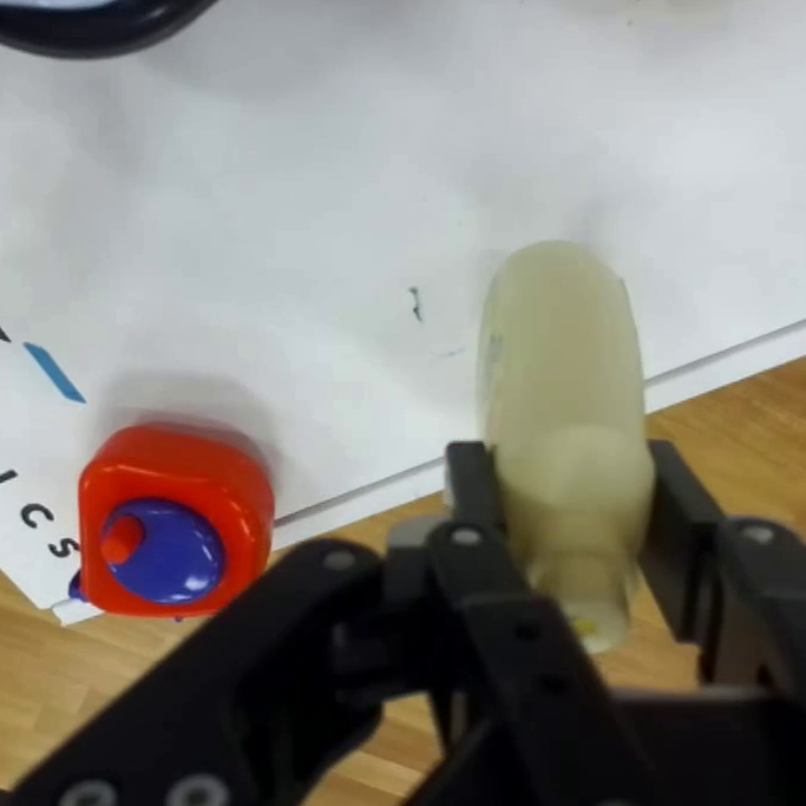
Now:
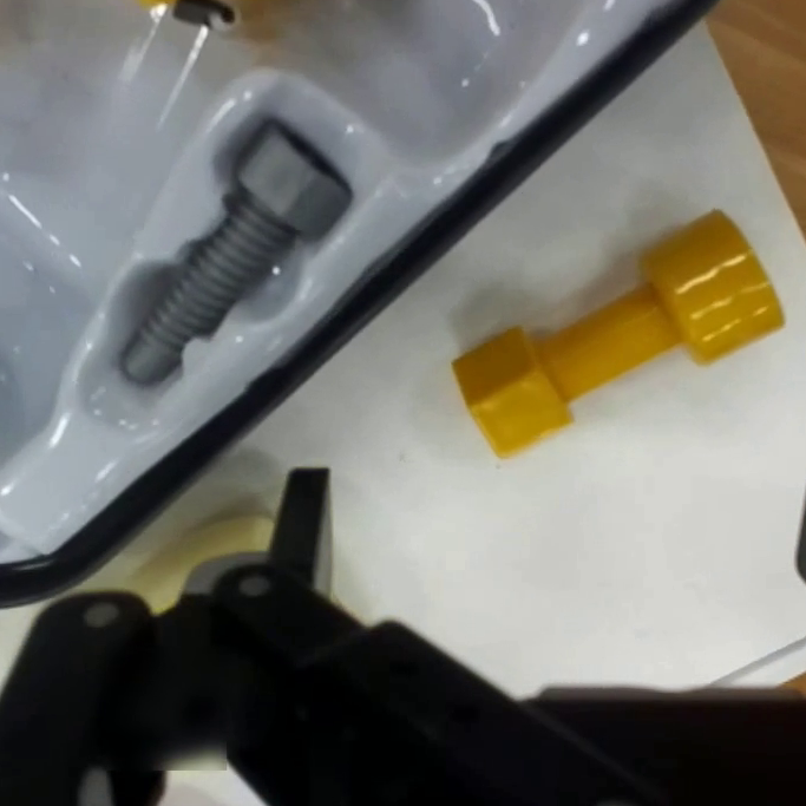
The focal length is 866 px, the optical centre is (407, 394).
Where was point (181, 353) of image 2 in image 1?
out of view
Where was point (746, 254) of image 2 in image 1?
out of view
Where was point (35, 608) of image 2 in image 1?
[83, 149]
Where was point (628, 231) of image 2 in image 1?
out of view
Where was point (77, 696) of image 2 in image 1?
on the gripper
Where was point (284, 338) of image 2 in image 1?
out of view
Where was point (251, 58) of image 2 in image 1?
out of view
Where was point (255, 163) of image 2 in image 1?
out of view
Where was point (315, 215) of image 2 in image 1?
out of view
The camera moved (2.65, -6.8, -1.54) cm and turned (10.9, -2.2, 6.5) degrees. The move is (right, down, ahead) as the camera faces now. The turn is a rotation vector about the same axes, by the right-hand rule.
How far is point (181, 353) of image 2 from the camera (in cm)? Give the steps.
Match in image 1: out of view, so can't triangulate
Estimated depth ~ 15.7 cm
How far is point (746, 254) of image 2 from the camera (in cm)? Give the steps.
Match in image 1: out of view, so can't triangulate
Estimated depth ~ 17.5 cm
